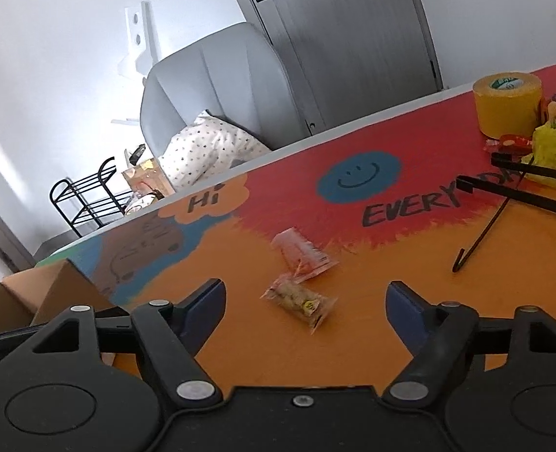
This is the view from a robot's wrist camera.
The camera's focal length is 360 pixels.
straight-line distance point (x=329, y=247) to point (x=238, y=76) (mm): 819
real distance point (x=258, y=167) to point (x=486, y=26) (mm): 1063
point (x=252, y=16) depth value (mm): 1640
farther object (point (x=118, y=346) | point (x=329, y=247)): point (x=329, y=247)
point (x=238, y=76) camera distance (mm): 992
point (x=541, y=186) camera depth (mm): 260
